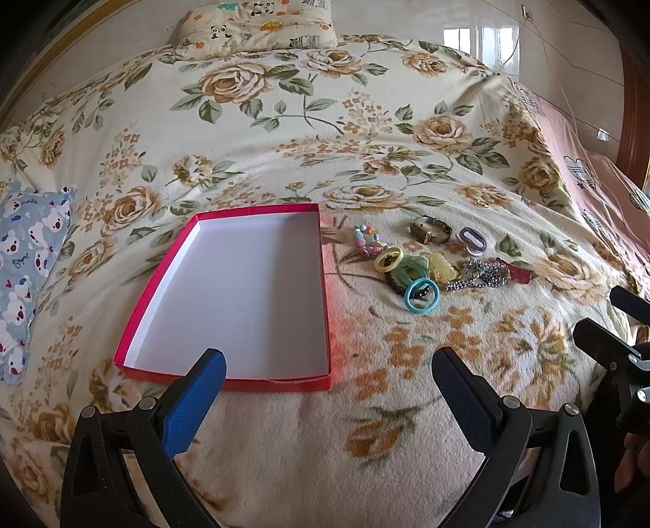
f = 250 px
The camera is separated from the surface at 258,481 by 5.5 in.
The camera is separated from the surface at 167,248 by 14.0 in.
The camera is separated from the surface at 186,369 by 8.1 in.
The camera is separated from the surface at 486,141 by 22.1 in.
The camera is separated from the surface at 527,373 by 6.7 in.
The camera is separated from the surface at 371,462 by 5.7 in.
